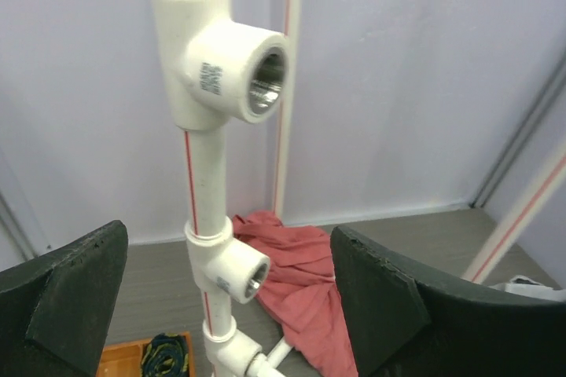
Query: State the lateral offset of the white pipe near (x=550, y=176) with respect to the gripper tips.
[a] right by 36.7 cm
[b] left by 36.7 cm
Result: a
Query: Report the distance the white pipe near (x=550, y=176) lies ahead of the fingertips along the gripper's heading.
[a] 11.4 cm
[b] 17.7 cm
[c] 27.7 cm
Result: b
